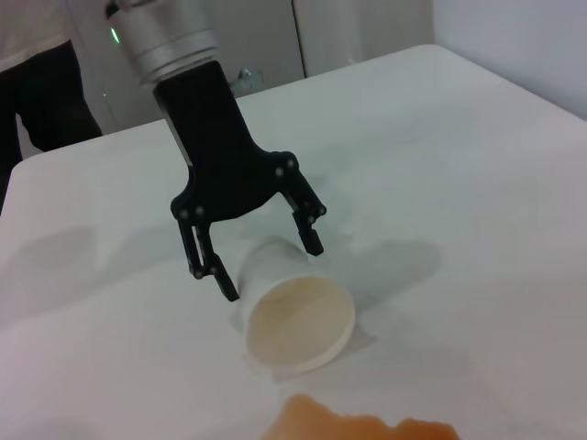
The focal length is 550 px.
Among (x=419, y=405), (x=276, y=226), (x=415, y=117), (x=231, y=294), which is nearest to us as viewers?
(x=419, y=405)

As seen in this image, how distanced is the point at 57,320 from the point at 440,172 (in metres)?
0.371

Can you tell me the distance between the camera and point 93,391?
392mm

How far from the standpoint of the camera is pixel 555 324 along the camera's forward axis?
0.380 metres

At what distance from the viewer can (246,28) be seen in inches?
50.40

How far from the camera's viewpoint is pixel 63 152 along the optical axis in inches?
28.18

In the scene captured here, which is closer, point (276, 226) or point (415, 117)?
point (276, 226)

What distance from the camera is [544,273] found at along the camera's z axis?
41.8cm

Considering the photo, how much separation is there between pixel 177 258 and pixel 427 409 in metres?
0.258

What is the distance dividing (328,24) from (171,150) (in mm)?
650

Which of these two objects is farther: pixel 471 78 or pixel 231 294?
pixel 471 78

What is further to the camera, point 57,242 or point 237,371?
point 57,242

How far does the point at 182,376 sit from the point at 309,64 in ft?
3.529

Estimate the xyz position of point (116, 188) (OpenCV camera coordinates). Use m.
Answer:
(-0.203, -0.037, 0.619)

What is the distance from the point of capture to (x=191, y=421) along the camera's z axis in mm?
360

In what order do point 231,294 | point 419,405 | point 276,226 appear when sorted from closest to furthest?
point 419,405 < point 231,294 < point 276,226

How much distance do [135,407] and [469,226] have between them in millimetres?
299

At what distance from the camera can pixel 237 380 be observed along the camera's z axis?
38.0 cm

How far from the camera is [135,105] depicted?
4.405 ft

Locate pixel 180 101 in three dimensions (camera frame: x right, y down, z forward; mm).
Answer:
(-68, -69, 318)

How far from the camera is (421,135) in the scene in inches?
24.18

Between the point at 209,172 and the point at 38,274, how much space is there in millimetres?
266

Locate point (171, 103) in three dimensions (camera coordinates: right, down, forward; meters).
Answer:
(-0.073, -0.067, 0.317)
